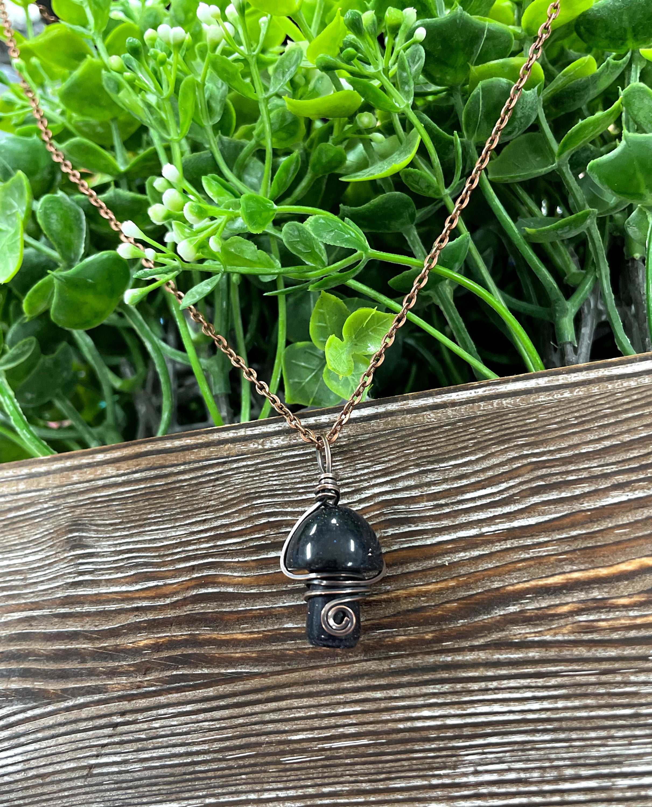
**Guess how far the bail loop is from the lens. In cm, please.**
The camera is 14 cm from the bail loop.

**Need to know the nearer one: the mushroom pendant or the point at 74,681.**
Should be the mushroom pendant.

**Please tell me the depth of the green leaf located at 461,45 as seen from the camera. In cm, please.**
About 14 cm.

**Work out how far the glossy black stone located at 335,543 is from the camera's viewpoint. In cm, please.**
13 cm.

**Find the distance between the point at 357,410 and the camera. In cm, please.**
It's 14 cm away.

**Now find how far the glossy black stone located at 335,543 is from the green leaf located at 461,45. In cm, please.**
~9 cm

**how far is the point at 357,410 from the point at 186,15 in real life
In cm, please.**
Best guess: 9 cm.

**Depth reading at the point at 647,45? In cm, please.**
14 cm or so.

